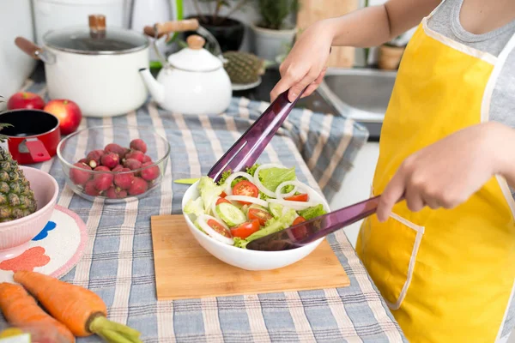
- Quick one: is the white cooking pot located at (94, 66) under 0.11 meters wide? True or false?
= False.
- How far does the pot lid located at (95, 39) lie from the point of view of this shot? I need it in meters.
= 1.62
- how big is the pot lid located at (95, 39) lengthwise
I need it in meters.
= 0.22
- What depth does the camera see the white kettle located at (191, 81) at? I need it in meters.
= 1.67
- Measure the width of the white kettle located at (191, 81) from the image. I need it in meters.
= 0.19
